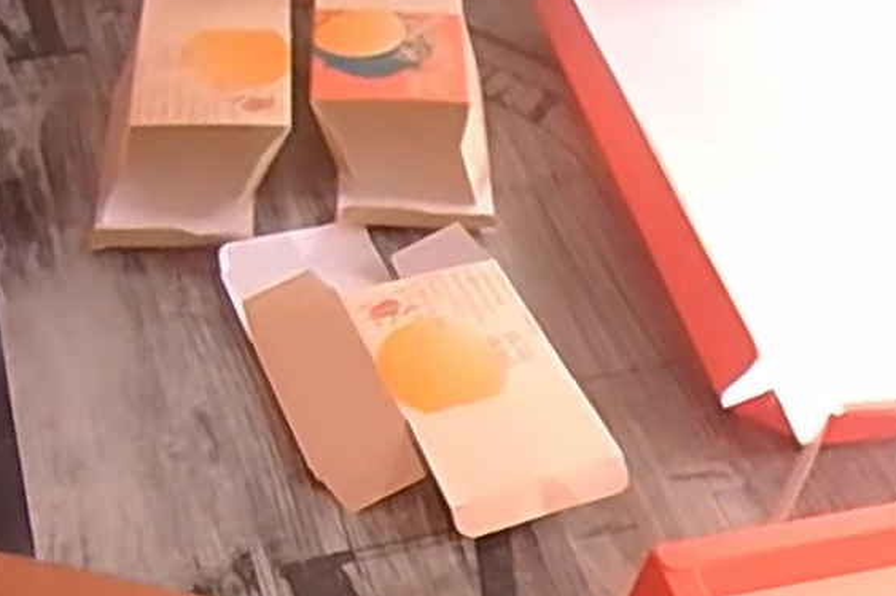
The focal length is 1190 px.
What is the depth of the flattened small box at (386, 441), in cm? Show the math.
Edge pixels: (339, 223), (484, 537)
Actual size: about 16.8 cm
Apparent size = sqrt((484 - 339)^2 + (537 - 223)^2) = 346 px
Distance = focal length * actual size / apparent size = 1190 * 16.8 / 346 = 57.8 cm
